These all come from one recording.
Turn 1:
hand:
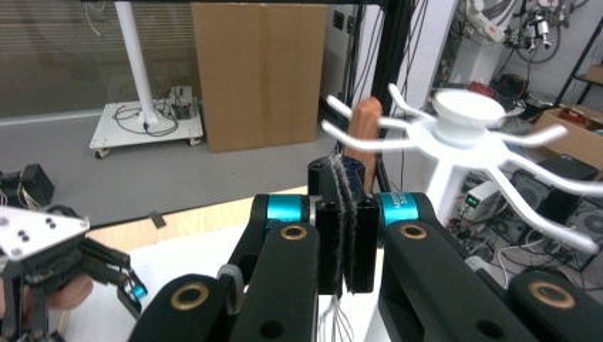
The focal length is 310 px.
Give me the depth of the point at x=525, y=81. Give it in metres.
About 2.69 meters.
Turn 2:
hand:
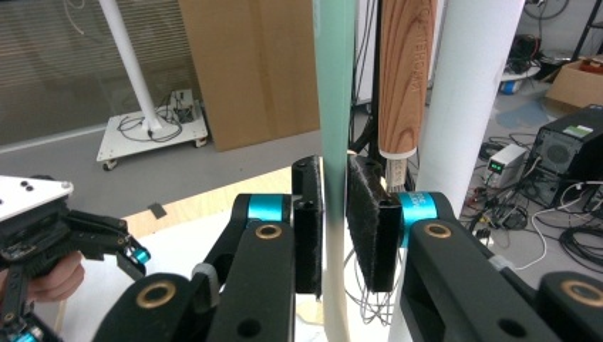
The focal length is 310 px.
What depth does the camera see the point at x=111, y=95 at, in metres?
About 2.24 meters.
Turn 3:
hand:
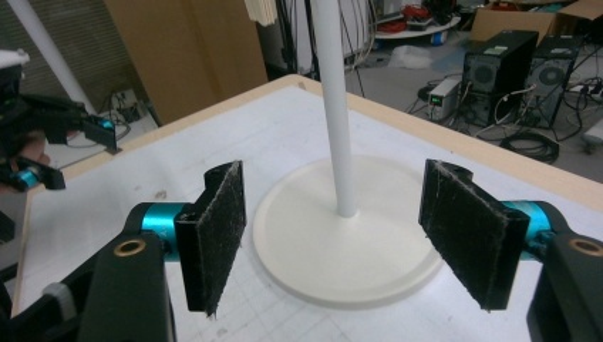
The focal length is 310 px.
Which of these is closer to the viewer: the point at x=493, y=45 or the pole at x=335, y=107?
The pole at x=335, y=107.
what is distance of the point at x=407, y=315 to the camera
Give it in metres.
About 0.25 meters.
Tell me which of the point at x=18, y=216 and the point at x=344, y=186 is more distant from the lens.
The point at x=18, y=216.
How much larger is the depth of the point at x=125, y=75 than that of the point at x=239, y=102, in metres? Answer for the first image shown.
About 0.39 meters.
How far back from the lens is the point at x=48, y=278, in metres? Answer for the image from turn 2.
About 0.31 meters.
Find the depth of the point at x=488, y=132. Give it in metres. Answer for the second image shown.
About 1.98 meters.
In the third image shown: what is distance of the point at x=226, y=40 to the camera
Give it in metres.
About 1.82 meters.
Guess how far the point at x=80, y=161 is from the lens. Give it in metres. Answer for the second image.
About 1.99 meters.
